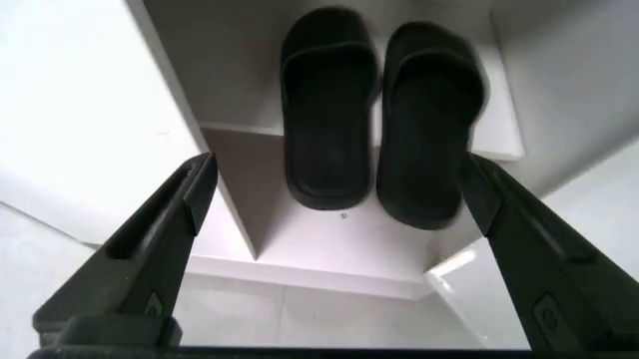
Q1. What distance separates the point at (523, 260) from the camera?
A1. 9.3 centimetres

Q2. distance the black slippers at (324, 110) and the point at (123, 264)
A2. 24.8 centimetres

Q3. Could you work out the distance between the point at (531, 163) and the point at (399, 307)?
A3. 42.1 centimetres

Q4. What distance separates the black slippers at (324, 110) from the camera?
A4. 30.5 centimetres

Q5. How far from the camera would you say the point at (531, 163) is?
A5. 26.7 centimetres

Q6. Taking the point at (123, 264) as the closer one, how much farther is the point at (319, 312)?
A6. 51.7 centimetres

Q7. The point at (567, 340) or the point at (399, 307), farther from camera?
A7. The point at (399, 307)

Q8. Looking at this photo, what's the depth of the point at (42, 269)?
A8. 59.6 centimetres

